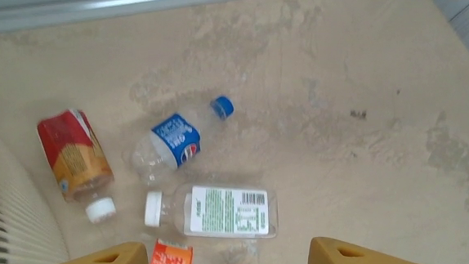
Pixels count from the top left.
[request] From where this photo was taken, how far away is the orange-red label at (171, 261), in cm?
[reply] 32.7 cm.
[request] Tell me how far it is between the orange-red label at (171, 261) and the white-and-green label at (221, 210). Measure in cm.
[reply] 8.3 cm.
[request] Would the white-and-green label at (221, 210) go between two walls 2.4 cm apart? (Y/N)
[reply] N.
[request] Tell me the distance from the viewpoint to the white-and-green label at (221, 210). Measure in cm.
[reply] 37.7 cm.
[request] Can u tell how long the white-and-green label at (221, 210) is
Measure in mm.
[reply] 93 mm.
